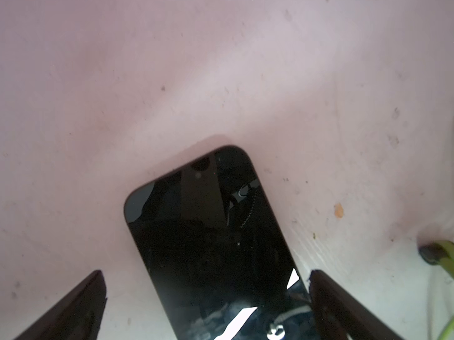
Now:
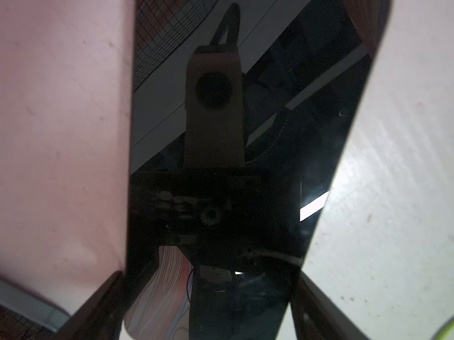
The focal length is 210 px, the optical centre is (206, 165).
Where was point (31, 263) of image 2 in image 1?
out of view
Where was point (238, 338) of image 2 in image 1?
out of view
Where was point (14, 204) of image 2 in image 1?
out of view
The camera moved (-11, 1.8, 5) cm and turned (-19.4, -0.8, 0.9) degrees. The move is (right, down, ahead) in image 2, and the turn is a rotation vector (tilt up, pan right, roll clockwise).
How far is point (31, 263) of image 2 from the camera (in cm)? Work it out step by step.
Match in image 1: out of view, so can't triangulate
Depth ≈ 9.0 cm
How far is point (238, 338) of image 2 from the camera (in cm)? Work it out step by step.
Match in image 1: out of view, so can't triangulate
Depth ≈ 9.7 cm
